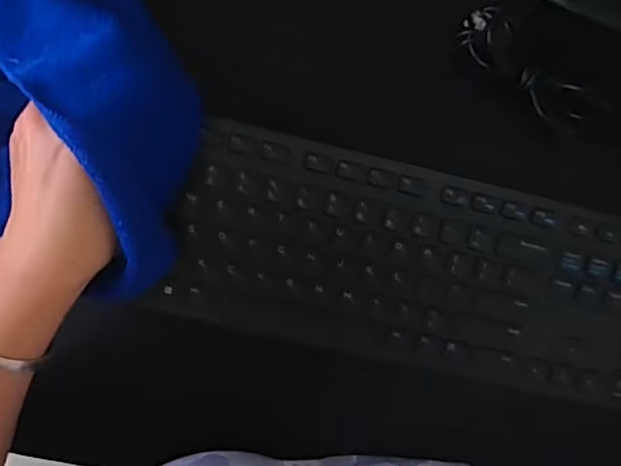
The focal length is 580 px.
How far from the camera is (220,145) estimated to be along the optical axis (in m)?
0.359

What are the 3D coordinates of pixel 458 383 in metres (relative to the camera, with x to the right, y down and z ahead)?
(0.097, 0.100, 0.377)

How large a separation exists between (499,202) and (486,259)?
0.120 feet

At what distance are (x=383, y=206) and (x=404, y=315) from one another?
71mm

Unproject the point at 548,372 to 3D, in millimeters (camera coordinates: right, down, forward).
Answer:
(160, 95, 384)

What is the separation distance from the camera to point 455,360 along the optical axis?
0.379m

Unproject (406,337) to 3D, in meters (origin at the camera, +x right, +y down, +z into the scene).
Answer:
(0.062, 0.070, 0.376)

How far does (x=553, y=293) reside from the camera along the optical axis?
378 mm

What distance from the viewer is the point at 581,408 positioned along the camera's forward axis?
393 millimetres

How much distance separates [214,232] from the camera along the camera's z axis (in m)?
0.364

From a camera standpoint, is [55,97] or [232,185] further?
[232,185]

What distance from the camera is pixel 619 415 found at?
38.7cm

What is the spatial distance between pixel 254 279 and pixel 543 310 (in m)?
0.189

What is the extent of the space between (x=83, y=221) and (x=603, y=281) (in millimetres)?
319

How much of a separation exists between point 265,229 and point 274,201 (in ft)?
0.060

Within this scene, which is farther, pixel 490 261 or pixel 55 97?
pixel 490 261

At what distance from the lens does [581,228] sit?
0.375 meters

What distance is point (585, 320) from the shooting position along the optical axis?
1.245 ft

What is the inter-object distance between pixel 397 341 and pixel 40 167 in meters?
0.232

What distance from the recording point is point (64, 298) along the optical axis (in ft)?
1.007

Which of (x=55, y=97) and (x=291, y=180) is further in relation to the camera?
(x=291, y=180)
